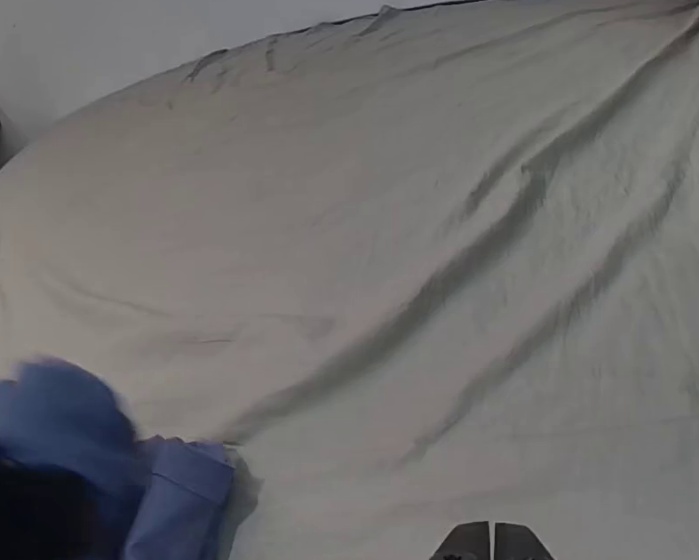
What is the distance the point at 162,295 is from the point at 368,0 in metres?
1.121

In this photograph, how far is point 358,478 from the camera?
227 mm

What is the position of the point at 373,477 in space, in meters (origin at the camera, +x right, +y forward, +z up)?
(0.008, 0.225, -0.092)

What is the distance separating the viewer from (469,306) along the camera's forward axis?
291 millimetres

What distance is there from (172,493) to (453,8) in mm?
1197

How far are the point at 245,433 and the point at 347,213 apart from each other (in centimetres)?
21.0

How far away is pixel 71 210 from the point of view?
68.4 cm

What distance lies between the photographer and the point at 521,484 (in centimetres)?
19.6

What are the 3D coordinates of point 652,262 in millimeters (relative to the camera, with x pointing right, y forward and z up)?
(184, 270, 13)

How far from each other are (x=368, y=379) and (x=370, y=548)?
0.096 metres

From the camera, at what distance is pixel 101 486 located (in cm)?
21.2

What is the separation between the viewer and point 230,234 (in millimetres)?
454

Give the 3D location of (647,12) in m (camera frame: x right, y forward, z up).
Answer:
(0.547, 0.785, 0.550)

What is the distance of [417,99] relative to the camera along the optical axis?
0.600 metres

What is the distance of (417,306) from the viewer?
11.94 inches

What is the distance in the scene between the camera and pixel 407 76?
0.690 meters

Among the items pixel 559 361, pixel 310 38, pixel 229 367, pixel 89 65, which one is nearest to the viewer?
pixel 559 361

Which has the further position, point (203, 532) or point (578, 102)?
point (578, 102)

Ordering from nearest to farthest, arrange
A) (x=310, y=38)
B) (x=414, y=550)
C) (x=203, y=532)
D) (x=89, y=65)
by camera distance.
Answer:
(x=414, y=550)
(x=203, y=532)
(x=310, y=38)
(x=89, y=65)

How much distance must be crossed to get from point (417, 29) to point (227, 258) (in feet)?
2.510

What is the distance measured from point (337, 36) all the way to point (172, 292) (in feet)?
2.944

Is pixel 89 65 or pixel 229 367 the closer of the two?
pixel 229 367

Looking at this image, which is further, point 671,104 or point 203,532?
point 671,104
